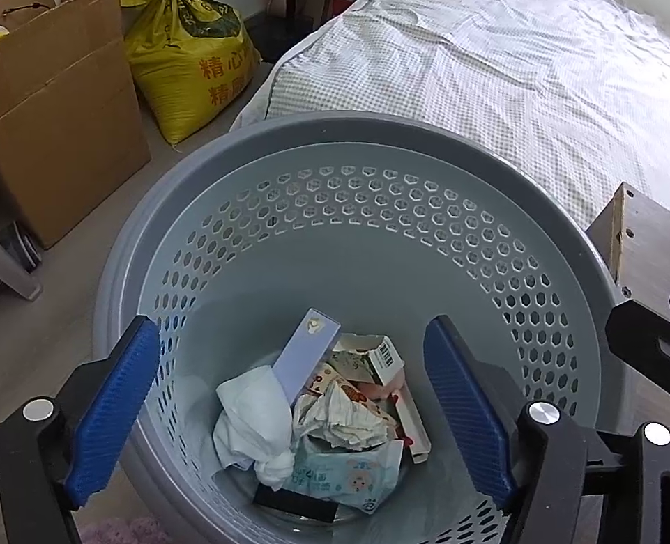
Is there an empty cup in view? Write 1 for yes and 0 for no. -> 0
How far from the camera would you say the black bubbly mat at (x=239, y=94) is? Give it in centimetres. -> No black bubbly mat visible
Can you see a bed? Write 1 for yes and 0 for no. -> 1
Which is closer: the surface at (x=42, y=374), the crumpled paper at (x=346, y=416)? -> crumpled paper at (x=346, y=416)
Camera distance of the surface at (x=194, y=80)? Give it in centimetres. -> 104
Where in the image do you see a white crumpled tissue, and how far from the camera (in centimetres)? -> (x=255, y=420), 32cm
